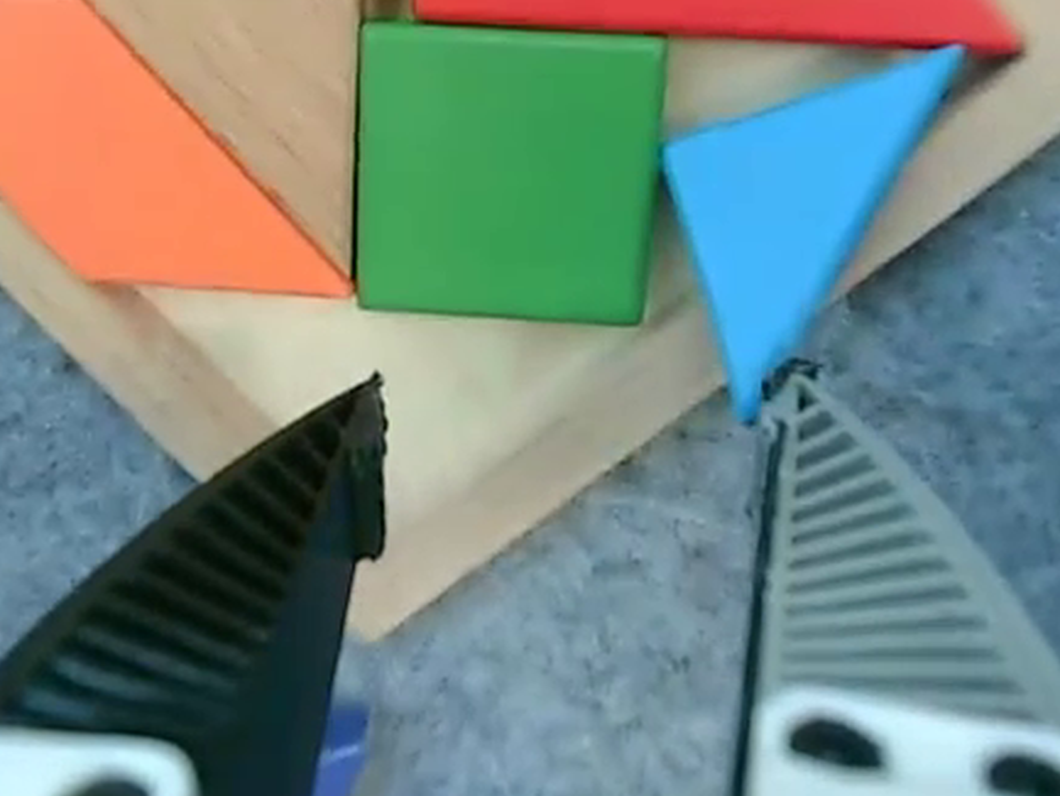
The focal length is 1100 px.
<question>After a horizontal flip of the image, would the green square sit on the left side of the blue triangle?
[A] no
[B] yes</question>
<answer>[A] no</answer>
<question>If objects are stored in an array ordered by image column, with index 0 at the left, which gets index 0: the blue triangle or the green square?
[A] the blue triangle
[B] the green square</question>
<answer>[B] the green square</answer>
